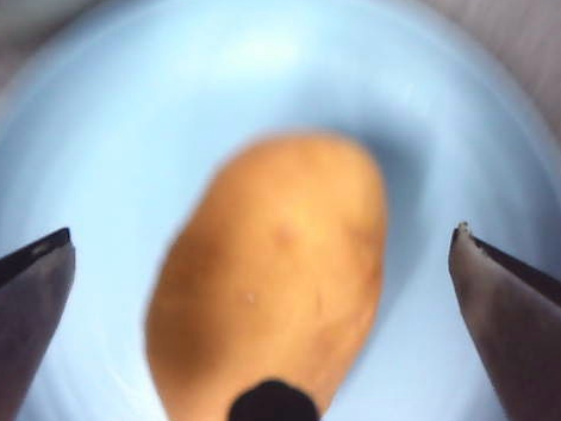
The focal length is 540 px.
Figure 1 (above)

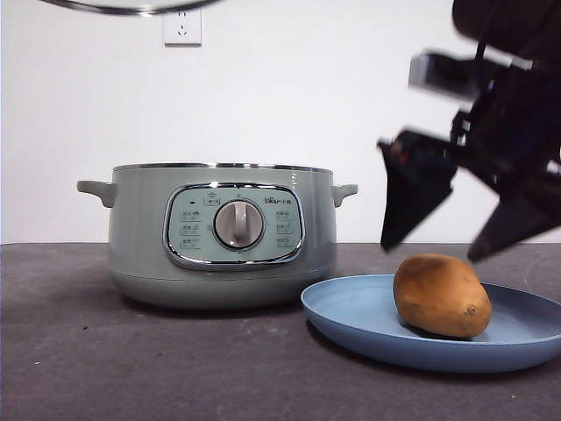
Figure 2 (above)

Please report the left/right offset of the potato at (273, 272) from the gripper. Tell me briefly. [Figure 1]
0.1 inches to the right or so.
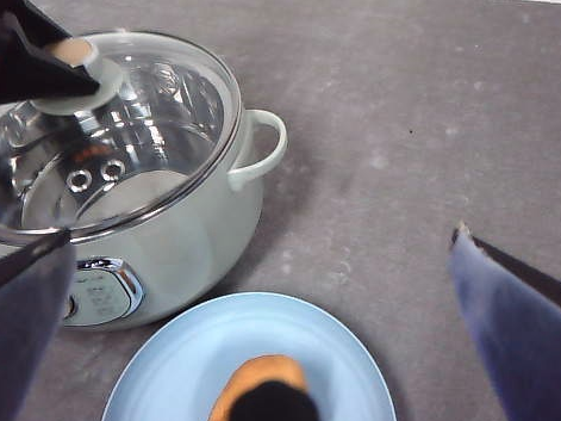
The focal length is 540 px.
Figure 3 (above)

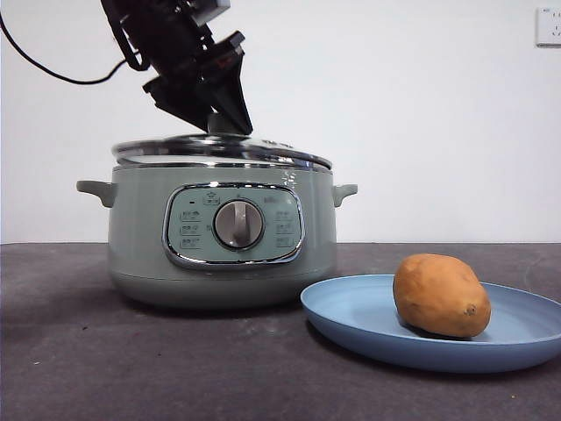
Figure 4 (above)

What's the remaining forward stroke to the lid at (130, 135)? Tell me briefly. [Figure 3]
15.0 inches or so.
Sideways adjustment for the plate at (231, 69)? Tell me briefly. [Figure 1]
0.5 inches to the left, more or less.
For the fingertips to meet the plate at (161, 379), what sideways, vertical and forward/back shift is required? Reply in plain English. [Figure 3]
3.0 inches to the left, 9.5 inches down and 7.7 inches forward, gripper frame.
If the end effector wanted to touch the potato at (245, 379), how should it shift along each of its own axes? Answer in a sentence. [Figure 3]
0.5 inches to the left, 7.8 inches down and 6.0 inches forward to get there.
